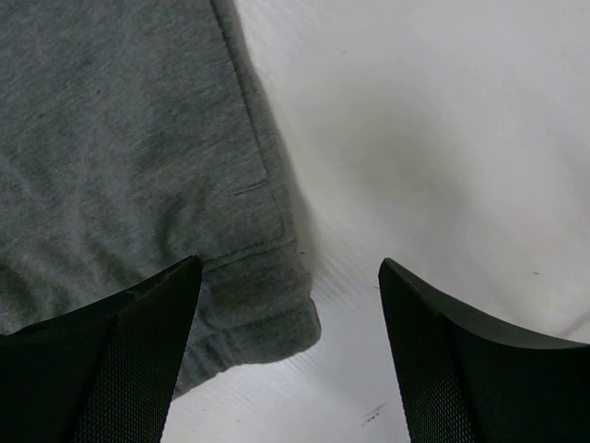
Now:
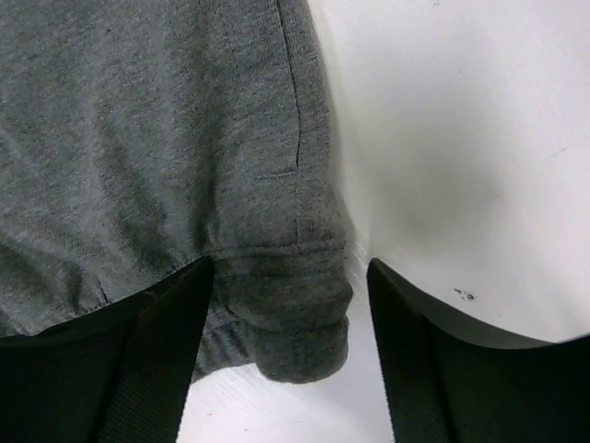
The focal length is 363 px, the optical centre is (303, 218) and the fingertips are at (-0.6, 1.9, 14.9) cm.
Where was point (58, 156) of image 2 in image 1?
[61, 191]
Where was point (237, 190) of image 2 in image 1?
[212, 209]
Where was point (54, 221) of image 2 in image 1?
[50, 245]
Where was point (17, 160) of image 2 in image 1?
[28, 196]
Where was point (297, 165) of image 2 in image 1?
[268, 176]
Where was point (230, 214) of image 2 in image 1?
[210, 229]
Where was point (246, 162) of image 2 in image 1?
[218, 184]
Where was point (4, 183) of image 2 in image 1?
[17, 216]
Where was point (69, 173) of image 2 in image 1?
[68, 205]
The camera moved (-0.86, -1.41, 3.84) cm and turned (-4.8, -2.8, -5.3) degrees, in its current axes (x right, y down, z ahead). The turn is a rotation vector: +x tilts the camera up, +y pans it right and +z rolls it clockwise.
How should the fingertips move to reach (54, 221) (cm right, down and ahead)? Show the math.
Same point in image 1: (50, 245)
Lens distortion: small
With the camera's turn undone = (50, 245) rotated by (4.8, 2.8, 5.3) degrees = (76, 192)
Disparity in y = 192 − 221 = -29 px
Pixels from centre = 192 − 218 = -26 px
Depth = (focal length × move down − pixels from centre × move ahead) / disparity = (363 × (-1.41) − (-26) × 3.84) / (-29) = (-511.83 − (-99.84)) / (-29) = -411.99 / (-29) = 14.2 cm
Right of the camera ≈ -9.9 cm
Down from the camera ≈ 0.1 cm
Offset = (right, down, depth) − fingertips = (-9.9, 0.1, 14.2) − (-0.6, 1.9, 14.9) = (-9.3, -1.8, -0.7) cm
Is that point where the fingertips would close? no
